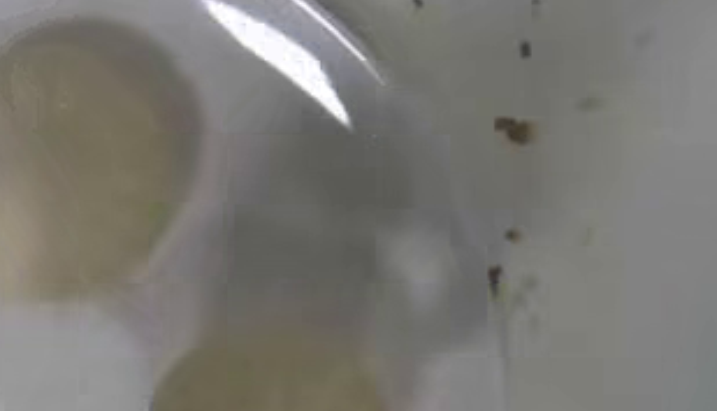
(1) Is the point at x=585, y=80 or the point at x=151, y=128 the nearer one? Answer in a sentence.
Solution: Comparing how far the point at x=585, y=80 and the point at x=151, y=128 are from the camera, the nearer is the point at x=151, y=128.
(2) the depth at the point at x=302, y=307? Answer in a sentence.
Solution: From the viewpoint of this photo, the point at x=302, y=307 is 0.297 m away.
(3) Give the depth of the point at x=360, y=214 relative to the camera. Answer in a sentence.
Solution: By my estimate, the point at x=360, y=214 is 0.303 m from the camera.
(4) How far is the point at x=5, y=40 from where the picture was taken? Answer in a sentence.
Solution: In this image, the depth of the point at x=5, y=40 is roughly 0.263 m.
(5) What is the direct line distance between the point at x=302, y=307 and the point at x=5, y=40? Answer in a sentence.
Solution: As the crow flies, the point at x=302, y=307 to the point at x=5, y=40 is 0.149 m.
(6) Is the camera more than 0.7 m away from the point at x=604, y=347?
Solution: no
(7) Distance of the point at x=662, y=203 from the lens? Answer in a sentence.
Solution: In this image, the depth of the point at x=662, y=203 is roughly 0.354 m.
